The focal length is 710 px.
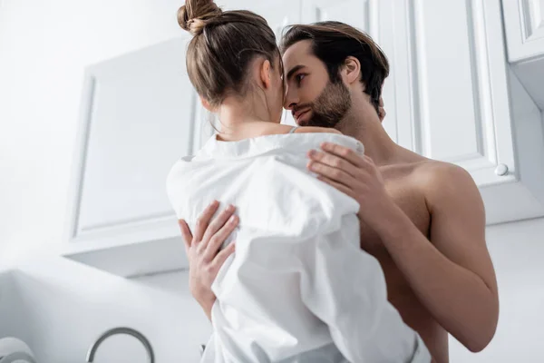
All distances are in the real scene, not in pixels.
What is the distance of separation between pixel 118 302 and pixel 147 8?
4.58 feet

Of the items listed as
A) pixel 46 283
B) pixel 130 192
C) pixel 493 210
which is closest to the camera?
pixel 493 210

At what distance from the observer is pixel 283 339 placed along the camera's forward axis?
108cm

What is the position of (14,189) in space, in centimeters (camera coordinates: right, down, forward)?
(-124, 4, 339)

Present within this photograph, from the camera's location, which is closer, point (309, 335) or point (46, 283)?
point (309, 335)

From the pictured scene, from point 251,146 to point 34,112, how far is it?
2586 mm

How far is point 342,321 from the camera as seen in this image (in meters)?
1.04

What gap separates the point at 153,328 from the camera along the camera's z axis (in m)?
2.74

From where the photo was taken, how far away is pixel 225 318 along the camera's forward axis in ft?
3.90

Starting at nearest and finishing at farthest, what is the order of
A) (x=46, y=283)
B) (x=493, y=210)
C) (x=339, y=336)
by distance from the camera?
(x=339, y=336) → (x=493, y=210) → (x=46, y=283)

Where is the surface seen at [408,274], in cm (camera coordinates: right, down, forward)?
(23, 16, 121)

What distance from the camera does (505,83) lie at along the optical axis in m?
1.82

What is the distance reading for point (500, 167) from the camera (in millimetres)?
1738

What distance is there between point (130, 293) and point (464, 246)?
1.83 metres

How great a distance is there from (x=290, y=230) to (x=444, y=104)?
100cm

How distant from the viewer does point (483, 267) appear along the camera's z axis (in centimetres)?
130

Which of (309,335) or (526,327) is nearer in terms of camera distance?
(309,335)

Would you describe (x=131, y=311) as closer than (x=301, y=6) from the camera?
No

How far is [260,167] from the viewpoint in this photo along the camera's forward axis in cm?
116

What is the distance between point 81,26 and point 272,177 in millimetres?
2758

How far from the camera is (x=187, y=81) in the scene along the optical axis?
2473 millimetres

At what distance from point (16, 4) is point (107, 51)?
2.74 ft

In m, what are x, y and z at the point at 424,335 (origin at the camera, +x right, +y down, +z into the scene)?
(0.29, 0.30, 1.36)
